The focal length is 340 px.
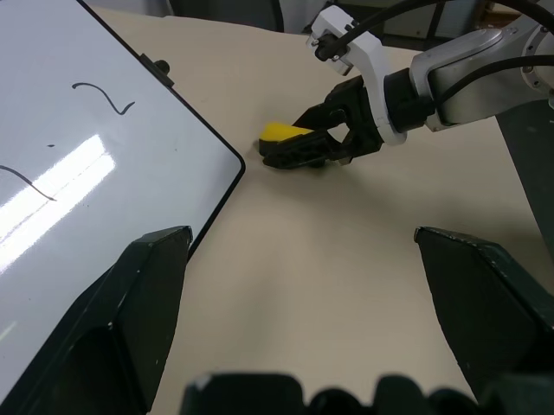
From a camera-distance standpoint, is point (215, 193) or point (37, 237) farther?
point (215, 193)

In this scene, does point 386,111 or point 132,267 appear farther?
point 386,111

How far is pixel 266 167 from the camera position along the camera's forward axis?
0.337 metres

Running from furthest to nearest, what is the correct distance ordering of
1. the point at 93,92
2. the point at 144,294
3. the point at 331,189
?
the point at 331,189 → the point at 93,92 → the point at 144,294

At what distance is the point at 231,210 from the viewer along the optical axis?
296mm

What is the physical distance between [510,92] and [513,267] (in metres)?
0.219

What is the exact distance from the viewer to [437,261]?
91mm

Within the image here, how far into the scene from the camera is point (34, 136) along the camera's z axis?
0.648 feet

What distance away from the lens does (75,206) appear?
0.203 m

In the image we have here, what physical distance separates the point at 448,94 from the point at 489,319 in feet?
0.729

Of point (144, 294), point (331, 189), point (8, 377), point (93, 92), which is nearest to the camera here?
point (144, 294)

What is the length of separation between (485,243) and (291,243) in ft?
0.668

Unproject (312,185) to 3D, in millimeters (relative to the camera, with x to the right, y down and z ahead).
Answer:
(33, -23, 324)

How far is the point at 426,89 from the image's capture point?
251 millimetres

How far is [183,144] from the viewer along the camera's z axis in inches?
10.70

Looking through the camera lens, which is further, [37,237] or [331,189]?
[331,189]

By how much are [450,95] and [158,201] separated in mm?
223

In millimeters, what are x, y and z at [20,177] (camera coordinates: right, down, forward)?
(-142, -18, 186)

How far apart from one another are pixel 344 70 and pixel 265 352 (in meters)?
0.223

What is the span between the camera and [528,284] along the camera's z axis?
0.215 feet

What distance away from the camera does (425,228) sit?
0.101 m

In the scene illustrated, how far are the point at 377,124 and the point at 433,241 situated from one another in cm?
19.4

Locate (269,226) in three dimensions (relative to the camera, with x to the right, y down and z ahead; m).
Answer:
(-0.007, 0.013, 0.287)
